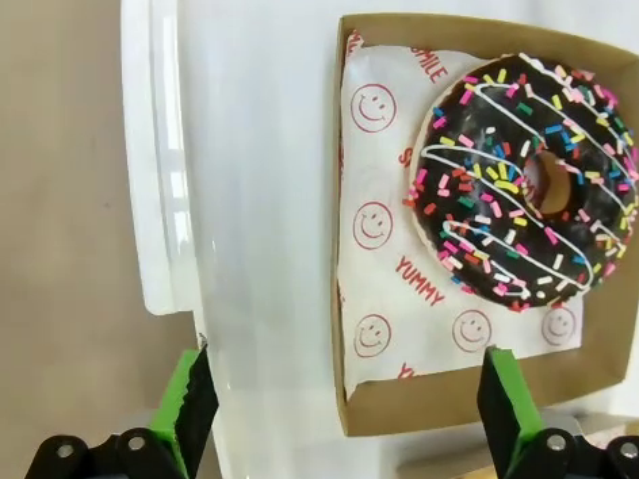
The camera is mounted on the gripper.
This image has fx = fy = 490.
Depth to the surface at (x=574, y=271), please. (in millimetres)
Approx. 157 millimetres.
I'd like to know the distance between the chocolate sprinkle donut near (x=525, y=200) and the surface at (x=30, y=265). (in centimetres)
Approx. 18.7 centimetres.
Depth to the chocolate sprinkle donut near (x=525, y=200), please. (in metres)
Approx. 0.155 metres.
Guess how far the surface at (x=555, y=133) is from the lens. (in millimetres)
Approx. 150 millimetres.
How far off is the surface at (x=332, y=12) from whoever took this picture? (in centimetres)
Approx. 16.7 centimetres.
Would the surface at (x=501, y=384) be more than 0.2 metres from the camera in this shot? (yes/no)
No.
